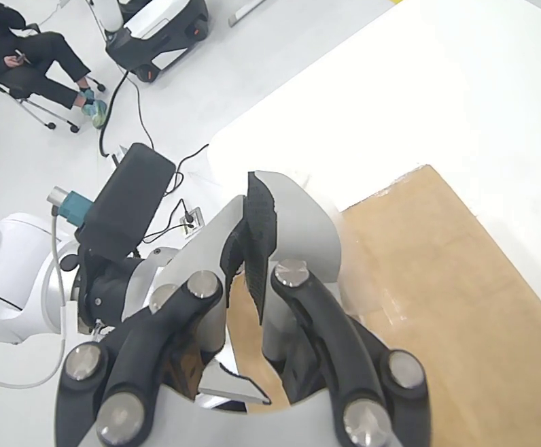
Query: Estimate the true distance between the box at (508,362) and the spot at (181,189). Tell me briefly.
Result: The 3D distance between the box at (508,362) and the spot at (181,189) comes to 1.577 metres.
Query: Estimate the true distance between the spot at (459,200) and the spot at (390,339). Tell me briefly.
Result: The 3D distance between the spot at (459,200) and the spot at (390,339) comes to 0.127 metres.
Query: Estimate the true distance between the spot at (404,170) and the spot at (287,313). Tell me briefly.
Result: The 3D distance between the spot at (404,170) and the spot at (287,313) comes to 0.437 metres.
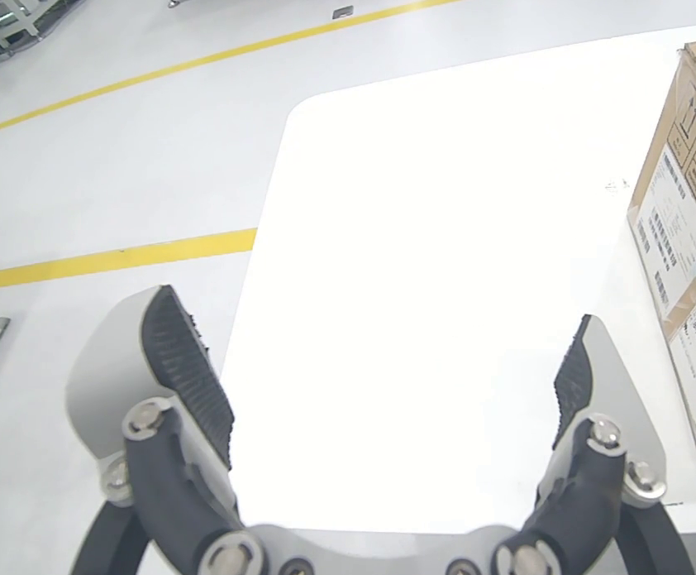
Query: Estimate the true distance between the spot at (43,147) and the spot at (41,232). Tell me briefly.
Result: The 3D distance between the spot at (43,147) and the spot at (41,232) comes to 0.863 metres.
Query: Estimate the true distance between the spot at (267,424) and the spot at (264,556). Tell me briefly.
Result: The 3D distance between the spot at (267,424) and the spot at (264,556) comes to 0.316 metres.
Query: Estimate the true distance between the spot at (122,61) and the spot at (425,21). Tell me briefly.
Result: The 3D distance between the spot at (122,61) and the spot at (425,21) comes to 2.120 metres.
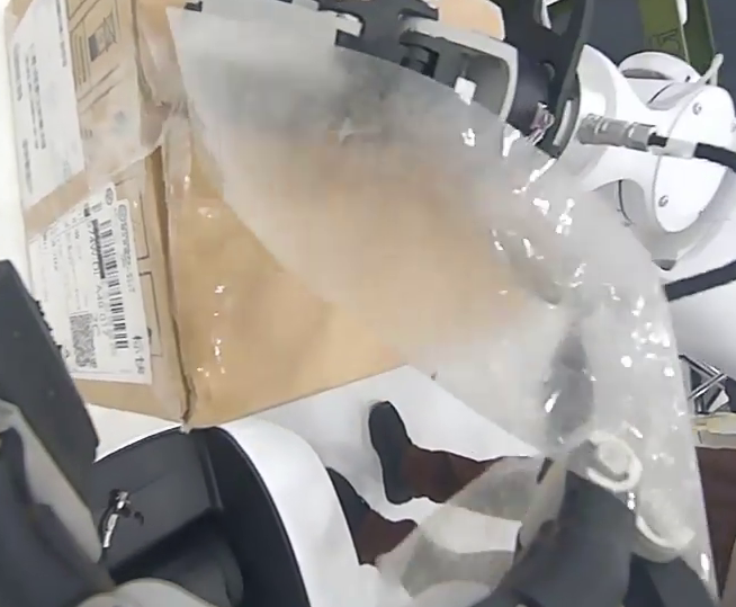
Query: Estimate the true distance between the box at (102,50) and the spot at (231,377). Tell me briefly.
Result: The 3D distance between the box at (102,50) and the spot at (231,377) comes to 0.145 metres.
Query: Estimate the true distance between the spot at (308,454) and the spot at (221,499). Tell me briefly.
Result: The 3D distance between the spot at (308,454) and the spot at (221,499) comes to 0.153 metres.
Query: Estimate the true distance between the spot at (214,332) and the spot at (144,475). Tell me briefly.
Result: The 3D distance between the spot at (214,332) and the spot at (144,475) comes to 0.631 metres.
